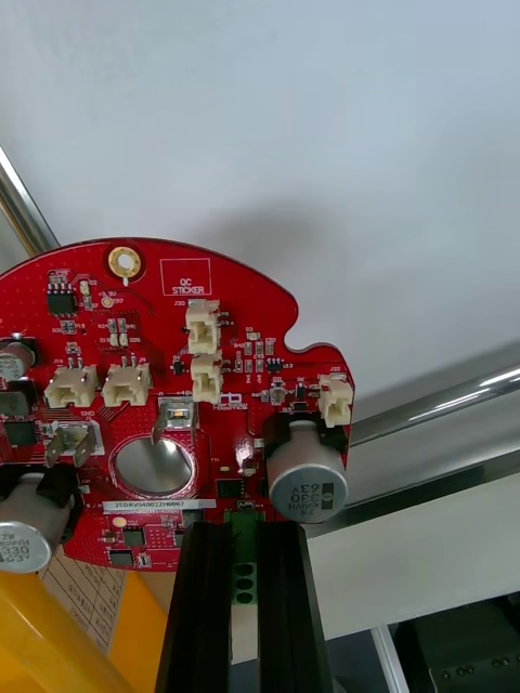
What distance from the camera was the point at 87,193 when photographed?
0.448 ft

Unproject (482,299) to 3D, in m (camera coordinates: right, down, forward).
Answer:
(0.086, -0.013, 0.156)

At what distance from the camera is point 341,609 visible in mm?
237

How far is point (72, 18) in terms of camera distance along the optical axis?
117 millimetres

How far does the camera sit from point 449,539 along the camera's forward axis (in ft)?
0.702

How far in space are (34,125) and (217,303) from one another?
9.2cm

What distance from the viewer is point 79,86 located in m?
0.124

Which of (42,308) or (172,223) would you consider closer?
(42,308)

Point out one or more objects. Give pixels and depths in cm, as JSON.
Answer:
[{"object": "round red circuit board", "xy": [164, 402], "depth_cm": 9.7}, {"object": "metal tray", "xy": [324, 130], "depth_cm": 13.1}]

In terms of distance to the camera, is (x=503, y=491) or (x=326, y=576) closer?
(x=503, y=491)

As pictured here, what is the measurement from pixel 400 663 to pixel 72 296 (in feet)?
1.916

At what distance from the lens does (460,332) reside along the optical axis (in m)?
0.161

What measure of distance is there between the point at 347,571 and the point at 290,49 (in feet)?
0.766

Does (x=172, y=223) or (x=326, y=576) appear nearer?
(x=172, y=223)

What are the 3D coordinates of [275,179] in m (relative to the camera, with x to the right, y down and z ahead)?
(0.008, -0.050, 0.136)

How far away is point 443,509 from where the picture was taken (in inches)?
8.04

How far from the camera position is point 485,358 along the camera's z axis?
166mm
